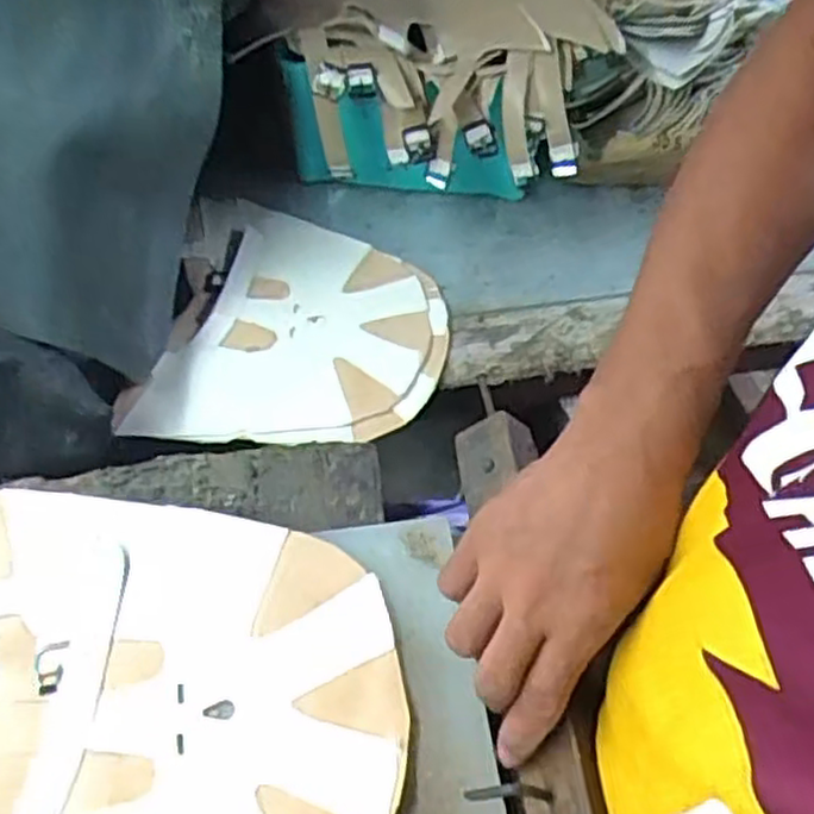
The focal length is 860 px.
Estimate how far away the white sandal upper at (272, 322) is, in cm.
70.7
